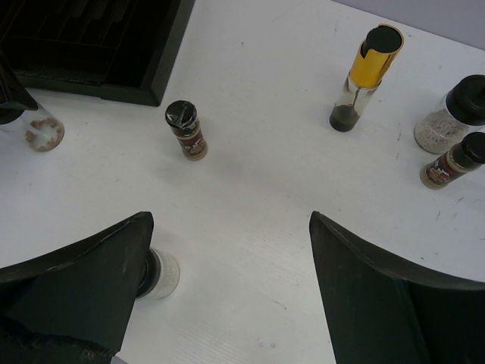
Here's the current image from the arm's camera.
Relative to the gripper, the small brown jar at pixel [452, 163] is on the right.
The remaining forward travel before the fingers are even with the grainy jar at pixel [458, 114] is 9 in.
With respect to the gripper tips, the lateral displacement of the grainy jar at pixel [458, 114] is 11 in right.
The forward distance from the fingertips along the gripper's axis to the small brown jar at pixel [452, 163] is 7 in.
